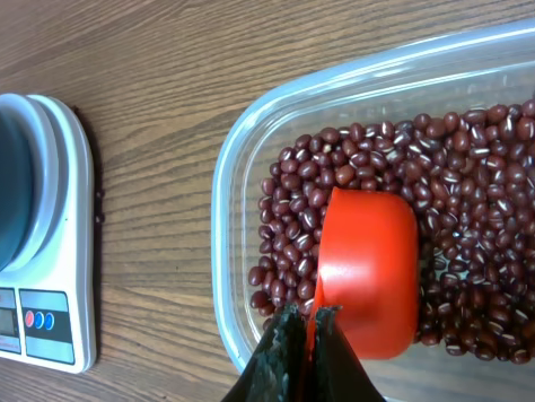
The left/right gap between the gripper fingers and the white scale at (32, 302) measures 22.5cm left.
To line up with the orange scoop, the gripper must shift right.
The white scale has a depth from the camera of 28.8cm.
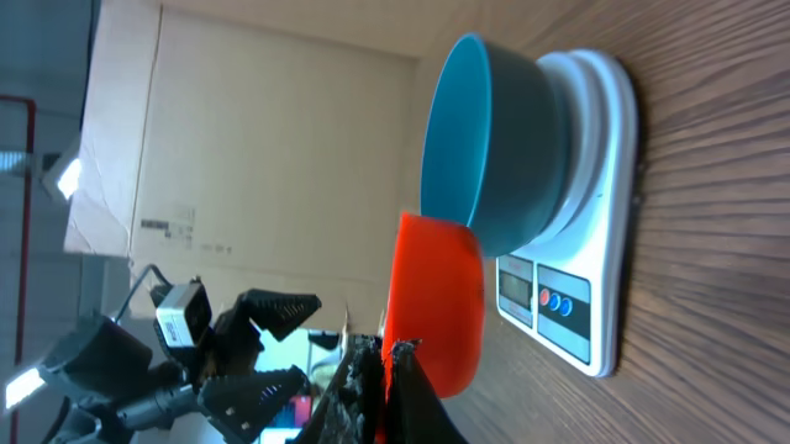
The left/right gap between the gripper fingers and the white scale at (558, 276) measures 11.7cm right.
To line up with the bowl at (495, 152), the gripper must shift right.
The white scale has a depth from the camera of 28.4cm.
